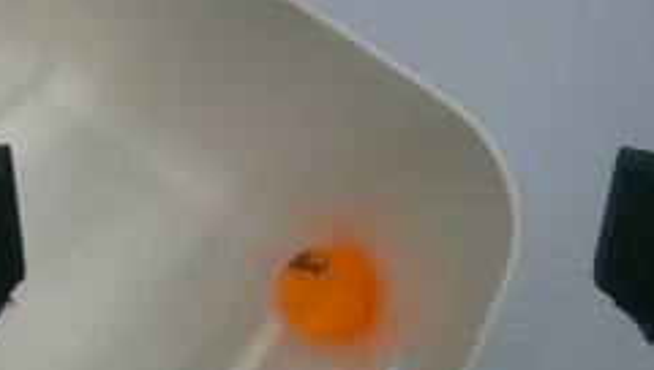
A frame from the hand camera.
viewer distance to the spot at pixel (366, 224): 23.6 cm
the spot at pixel (254, 210) range from camera: 28.6 cm
the spot at pixel (290, 355) z distance from camera: 26.9 cm
depth reading for the spot at pixel (156, 257): 27.3 cm
which nearer the spot at pixel (459, 17) vs the spot at pixel (456, 145): the spot at pixel (456, 145)
the spot at pixel (262, 186) distance to camera: 27.4 cm
the spot at pixel (366, 224) → the spot at pixel (290, 355) length: 7.5 cm
